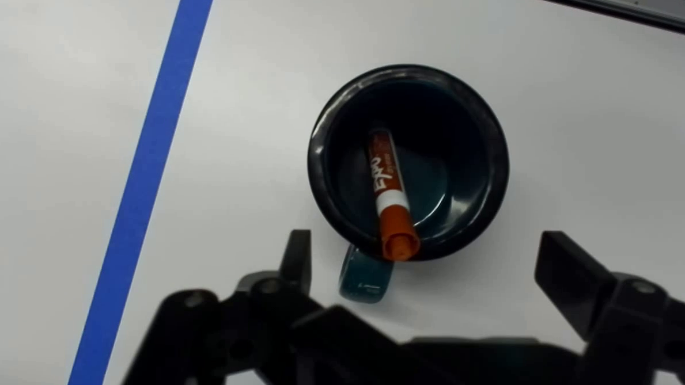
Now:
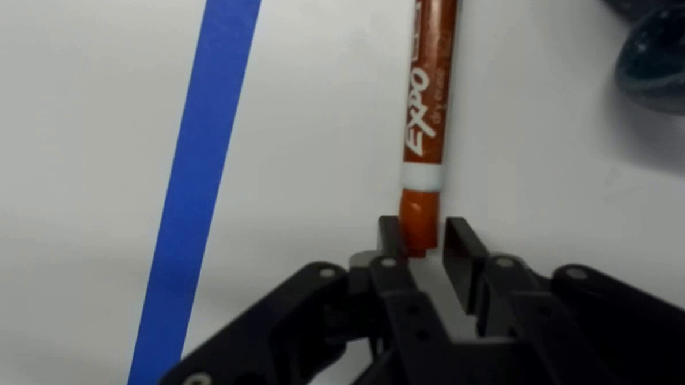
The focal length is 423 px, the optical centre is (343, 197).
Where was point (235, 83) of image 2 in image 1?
[131, 269]
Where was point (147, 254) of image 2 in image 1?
[63, 383]
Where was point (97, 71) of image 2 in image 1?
[40, 263]
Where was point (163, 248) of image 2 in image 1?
[75, 379]
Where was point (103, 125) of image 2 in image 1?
[41, 297]
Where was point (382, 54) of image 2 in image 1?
[220, 252]
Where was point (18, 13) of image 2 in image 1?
out of view
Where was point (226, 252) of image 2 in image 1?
[119, 380]
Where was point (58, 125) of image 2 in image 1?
[9, 297]
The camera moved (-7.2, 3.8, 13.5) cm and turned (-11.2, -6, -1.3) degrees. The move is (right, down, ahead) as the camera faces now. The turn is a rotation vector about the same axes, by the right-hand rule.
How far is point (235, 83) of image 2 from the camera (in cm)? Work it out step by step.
In image 1: (131, 269)
Lens distortion: small
With the camera's turn undone = (131, 269) rotated by (11.2, 6, 1.3) degrees = (186, 180)
Parallax in y = 180 − 83 = 97 px
Pixels from centre = 180 − 197 = -17 px
Depth = (focal length × move down − pixels from centre × move ahead) ÷ parallax = (423 × 3.8 − (-17) × 13.5) ÷ 97 = (1607.4 − (-229.5)) ÷ 97 = 1836.9 ÷ 97 = 18.9 cm
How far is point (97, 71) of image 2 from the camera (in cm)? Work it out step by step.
In image 1: (40, 263)
Lens distortion: small
With the camera's turn undone = (40, 263) rotated by (11.2, 6, 1.3) degrees = (105, 172)
Parallax in y = 172 − 71 = 101 px
Pixels from centre = 172 − 197 = -25 px
Depth = (focal length × move down − pixels from centre × move ahead) ÷ parallax = (423 × 3.8 − (-25) × 13.5) ÷ 101 = (1607.4 − (-337.5)) ÷ 101 = 1944.9 ÷ 101 = 19.3 cm
